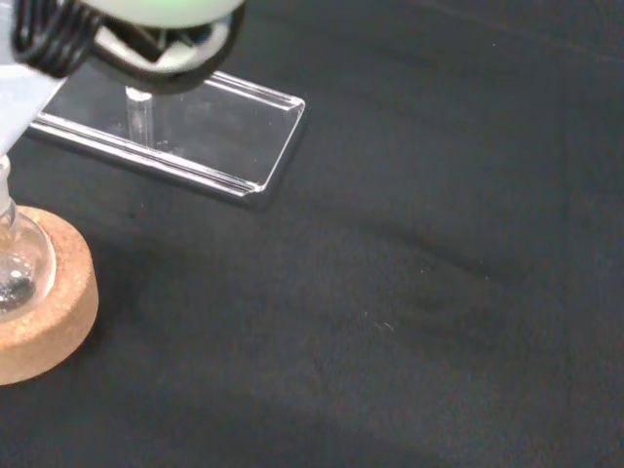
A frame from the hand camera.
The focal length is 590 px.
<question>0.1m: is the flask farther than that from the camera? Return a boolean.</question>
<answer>True</answer>
